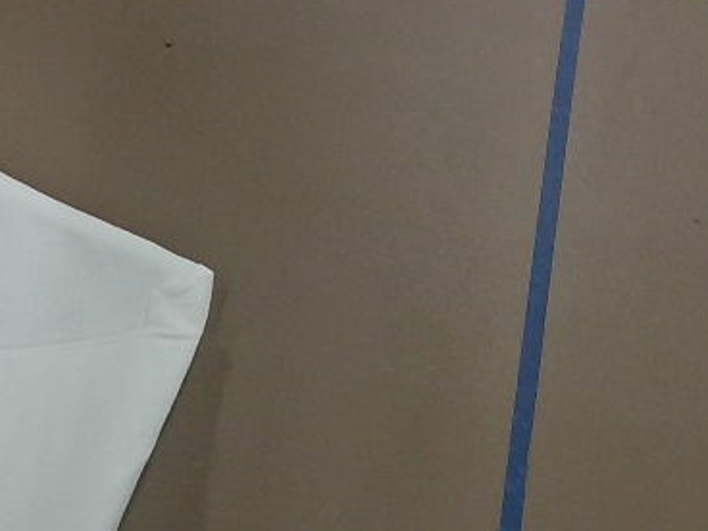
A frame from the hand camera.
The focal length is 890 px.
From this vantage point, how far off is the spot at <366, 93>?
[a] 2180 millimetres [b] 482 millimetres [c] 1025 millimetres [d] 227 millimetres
b
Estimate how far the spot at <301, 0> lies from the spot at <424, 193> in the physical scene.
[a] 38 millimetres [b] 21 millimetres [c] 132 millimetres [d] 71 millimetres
c
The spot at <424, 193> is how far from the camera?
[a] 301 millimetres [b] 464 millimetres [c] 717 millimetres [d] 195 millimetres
b
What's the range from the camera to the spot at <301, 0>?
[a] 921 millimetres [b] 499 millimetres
b
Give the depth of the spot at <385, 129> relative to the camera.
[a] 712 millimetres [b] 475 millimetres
b
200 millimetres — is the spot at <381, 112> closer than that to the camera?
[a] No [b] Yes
a
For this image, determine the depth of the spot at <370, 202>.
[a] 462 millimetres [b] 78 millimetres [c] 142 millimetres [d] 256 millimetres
a
